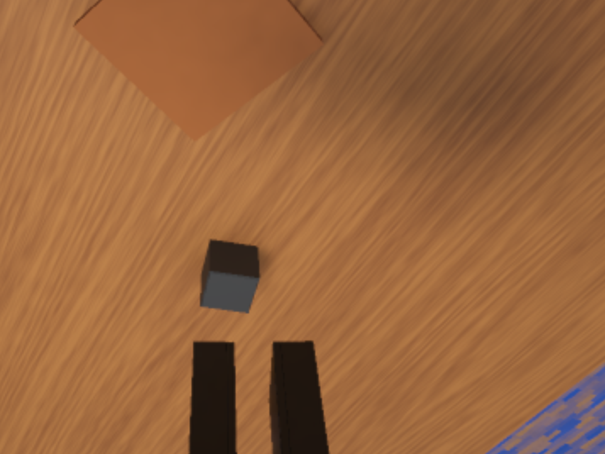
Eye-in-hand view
Q1. Which one is more in the foreground, the block seen at (229, 276) or point (70, 365)?
A1. The block seen at (229, 276).

Q2. The tile seen at (199, 24) is how far from the camera? (in centimeters)
A2. 31.5 cm.

Q3. Which has more distance from the camera: point (205, 182) or point (509, 371)?
A3. Point (509, 371).

